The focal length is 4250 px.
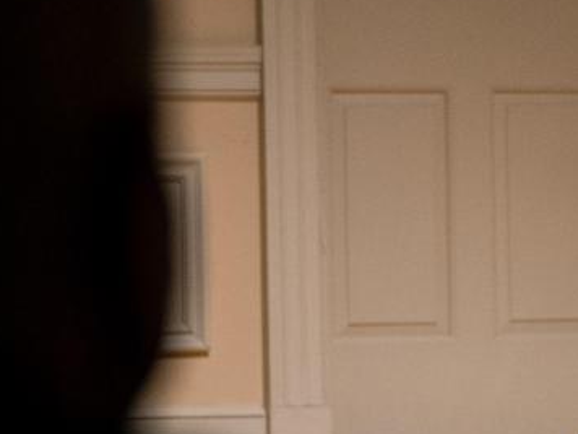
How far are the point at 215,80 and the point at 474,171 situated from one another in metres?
0.79

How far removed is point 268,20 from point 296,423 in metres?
0.91

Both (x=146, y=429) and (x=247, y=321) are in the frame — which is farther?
(x=247, y=321)

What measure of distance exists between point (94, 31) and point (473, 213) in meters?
9.35

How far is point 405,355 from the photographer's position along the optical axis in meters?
10.1

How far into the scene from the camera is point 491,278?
1014 centimetres

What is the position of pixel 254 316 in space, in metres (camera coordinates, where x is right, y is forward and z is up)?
(-0.08, 9.73, -0.23)

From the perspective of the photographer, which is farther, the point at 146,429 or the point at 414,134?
the point at 414,134

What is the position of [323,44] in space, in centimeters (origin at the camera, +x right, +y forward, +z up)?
(8, 1003, 41)

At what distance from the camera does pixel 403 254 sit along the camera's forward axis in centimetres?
1008

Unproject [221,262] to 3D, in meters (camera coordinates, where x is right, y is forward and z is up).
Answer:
(-0.15, 9.68, -0.10)

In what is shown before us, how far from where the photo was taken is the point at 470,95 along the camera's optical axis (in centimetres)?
1010

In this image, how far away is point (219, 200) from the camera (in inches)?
382

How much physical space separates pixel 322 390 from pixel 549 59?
107cm

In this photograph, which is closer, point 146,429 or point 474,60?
point 146,429

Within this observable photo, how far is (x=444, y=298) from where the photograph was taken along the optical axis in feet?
33.1

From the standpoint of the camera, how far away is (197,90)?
9614 mm

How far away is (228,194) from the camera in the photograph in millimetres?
9698

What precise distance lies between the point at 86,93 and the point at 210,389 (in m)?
8.90

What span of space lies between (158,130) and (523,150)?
937 centimetres

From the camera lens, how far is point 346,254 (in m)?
10.1
